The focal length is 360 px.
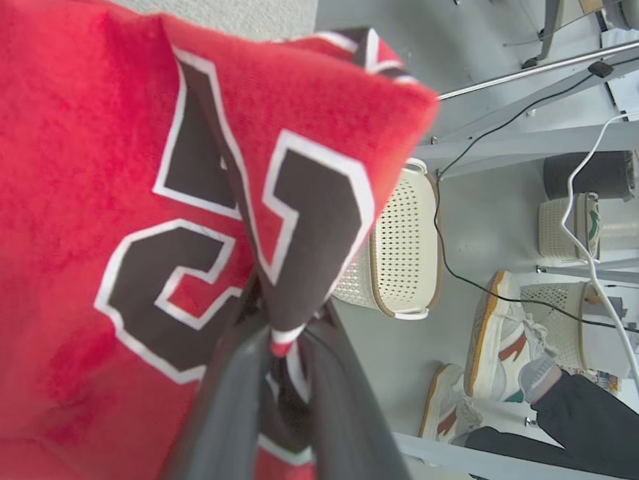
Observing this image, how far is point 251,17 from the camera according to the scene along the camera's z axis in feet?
0.739

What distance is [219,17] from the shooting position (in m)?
0.203

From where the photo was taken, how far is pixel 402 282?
0.885 meters

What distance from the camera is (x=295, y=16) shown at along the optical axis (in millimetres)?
262
